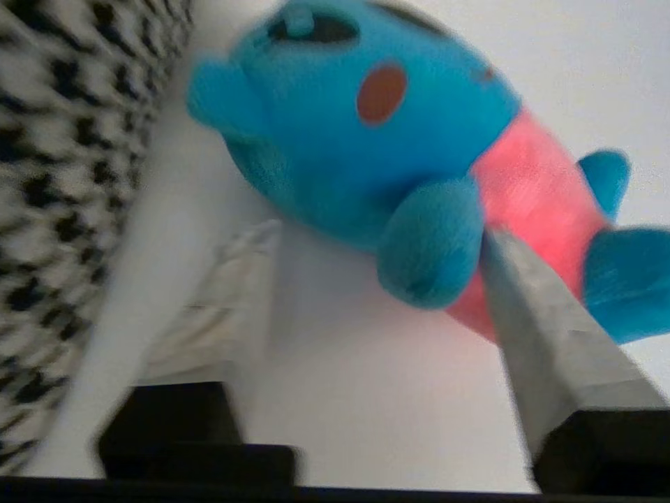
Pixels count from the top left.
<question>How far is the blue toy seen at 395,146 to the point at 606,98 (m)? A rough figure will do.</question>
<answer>0.21 meters</answer>
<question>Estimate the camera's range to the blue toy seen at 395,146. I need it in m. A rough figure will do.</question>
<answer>It's 0.13 meters away.</answer>
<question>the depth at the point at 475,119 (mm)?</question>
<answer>131 millimeters, roughly.</answer>
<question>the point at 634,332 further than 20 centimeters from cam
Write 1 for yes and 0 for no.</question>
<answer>0</answer>
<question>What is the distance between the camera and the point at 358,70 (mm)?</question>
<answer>Close to 128 millimeters.</answer>
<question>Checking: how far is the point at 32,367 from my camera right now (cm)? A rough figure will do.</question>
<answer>The point at 32,367 sits about 14 centimeters away.</answer>
